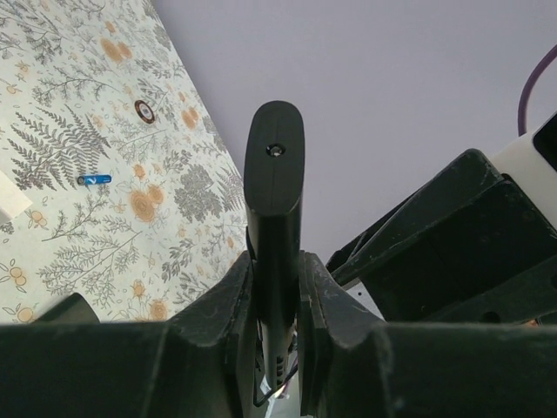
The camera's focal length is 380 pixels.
How far away from the viewer does the surface at (402, 227) sit in inches? A rough figure will do. 7 inches
How far away from the viewer does the surface at (473, 48) sit in inches? A rough figure will do. 28 inches
How far away from the viewer does the surface at (306, 99) sit in inches? A rough figure will do. 32 inches
How far away from the viewer does the surface at (27, 205) sit in inches? A rough figure will do. 13 inches
How far away from the viewer does the surface at (119, 266) sit in inches? A rough figure will do. 17 inches
